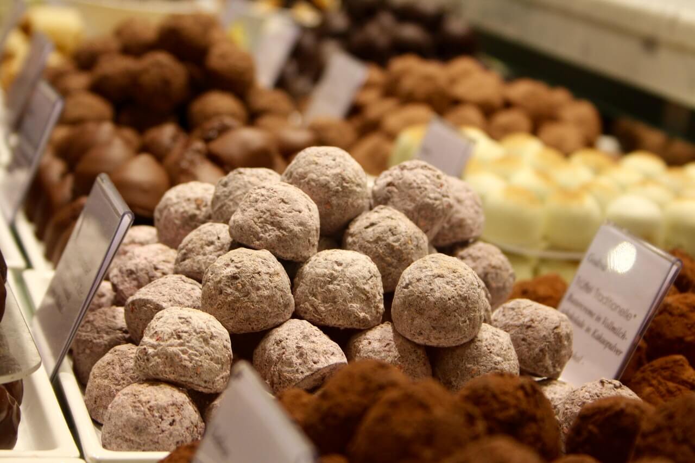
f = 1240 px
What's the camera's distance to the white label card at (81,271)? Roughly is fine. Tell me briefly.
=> About 0.42 m from the camera.
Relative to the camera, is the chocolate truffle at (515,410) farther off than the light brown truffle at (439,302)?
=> no
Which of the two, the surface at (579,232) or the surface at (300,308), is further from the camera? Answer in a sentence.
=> My answer is the surface at (579,232).
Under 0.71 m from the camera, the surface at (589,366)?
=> yes
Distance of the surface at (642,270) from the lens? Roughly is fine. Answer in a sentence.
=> The surface at (642,270) sits about 0.44 m away.
